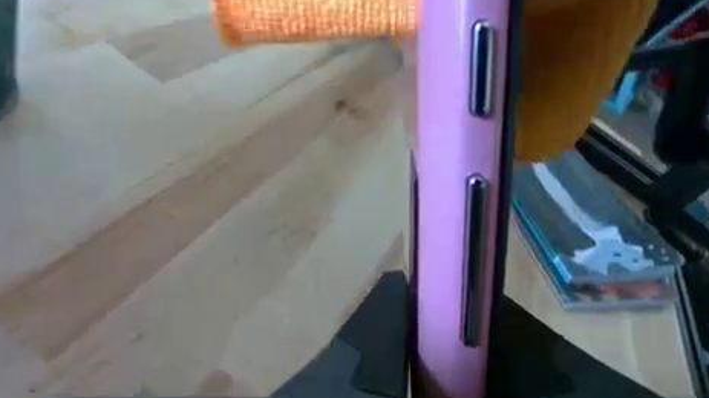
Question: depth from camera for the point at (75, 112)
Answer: The point at (75, 112) sits about 26.0 centimetres away.

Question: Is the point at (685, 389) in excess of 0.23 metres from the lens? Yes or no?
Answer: yes

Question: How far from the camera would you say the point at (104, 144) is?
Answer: I'd estimate 25.4 centimetres.

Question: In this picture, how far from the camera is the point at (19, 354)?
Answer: I'd say 17.2 centimetres.

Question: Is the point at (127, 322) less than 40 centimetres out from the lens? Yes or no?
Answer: yes

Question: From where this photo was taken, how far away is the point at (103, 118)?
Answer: That's 26.5 centimetres.

